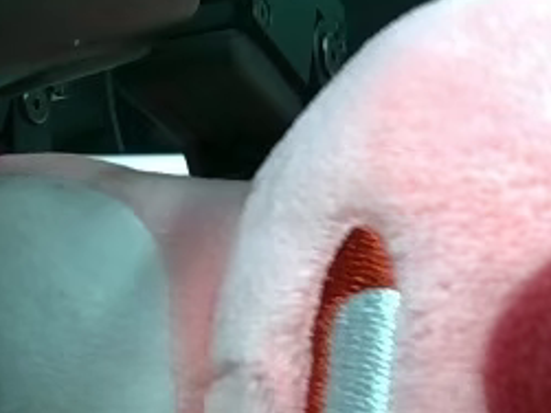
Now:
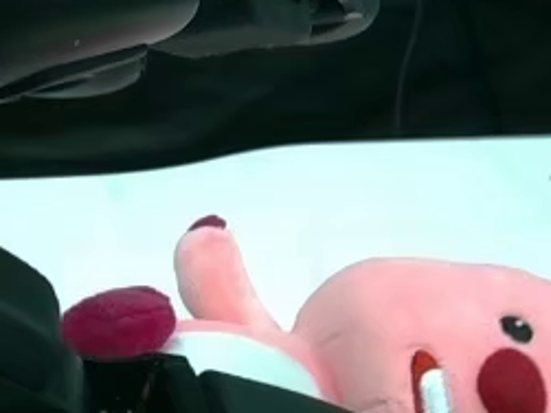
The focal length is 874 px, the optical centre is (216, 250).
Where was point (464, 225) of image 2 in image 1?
out of view
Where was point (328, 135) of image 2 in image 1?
hidden
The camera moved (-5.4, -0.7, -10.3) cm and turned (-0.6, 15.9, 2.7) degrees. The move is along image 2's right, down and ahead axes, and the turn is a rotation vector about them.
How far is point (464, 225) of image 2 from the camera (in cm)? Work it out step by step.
Same point in image 1: out of view, so can't triangulate
Depth ~ 53.8 cm
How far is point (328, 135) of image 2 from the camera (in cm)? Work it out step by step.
Same point in image 1: hidden, so can't triangulate
Depth ~ 91.0 cm
